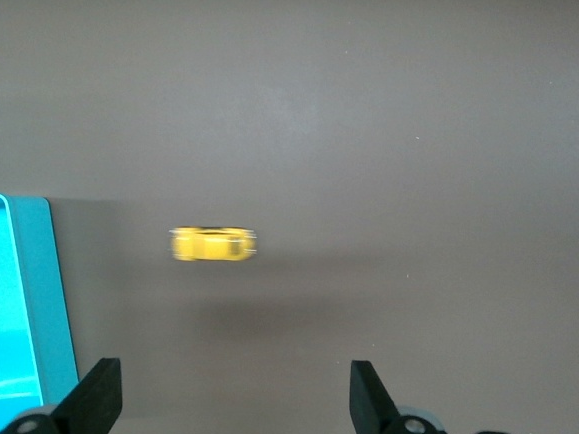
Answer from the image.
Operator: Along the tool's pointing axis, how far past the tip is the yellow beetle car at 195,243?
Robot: 13 in
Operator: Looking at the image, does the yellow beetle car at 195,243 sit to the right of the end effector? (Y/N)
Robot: N
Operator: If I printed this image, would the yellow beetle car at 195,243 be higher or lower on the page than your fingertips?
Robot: higher
